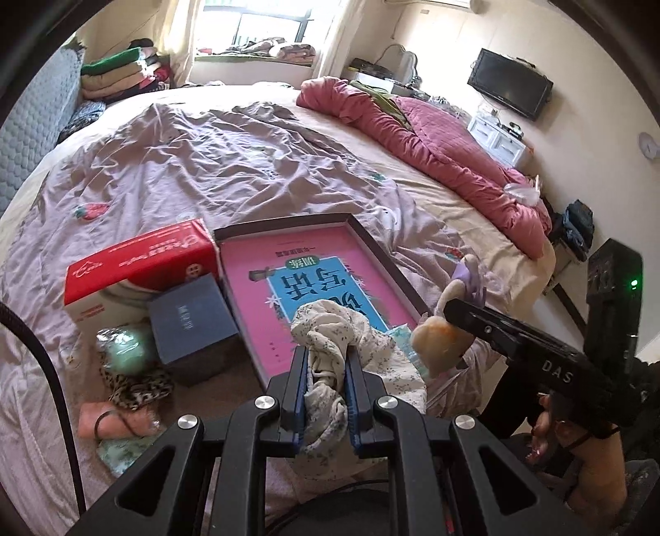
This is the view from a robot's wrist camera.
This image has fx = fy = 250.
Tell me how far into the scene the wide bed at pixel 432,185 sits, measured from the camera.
approximately 710 mm

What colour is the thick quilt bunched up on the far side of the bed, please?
The quilt is pink.

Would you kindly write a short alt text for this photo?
A black gripper holds a crumpled patterned cloth above a bed scattered with boxes and small items in a bright bedroom.

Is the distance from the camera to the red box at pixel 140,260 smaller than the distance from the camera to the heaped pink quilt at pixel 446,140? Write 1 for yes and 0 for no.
1

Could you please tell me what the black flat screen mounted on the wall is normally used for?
Watching programmes or videos

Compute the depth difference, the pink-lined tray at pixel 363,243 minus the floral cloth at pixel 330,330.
approximately 278 mm

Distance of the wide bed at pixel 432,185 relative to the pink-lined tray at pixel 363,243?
approximately 492 mm

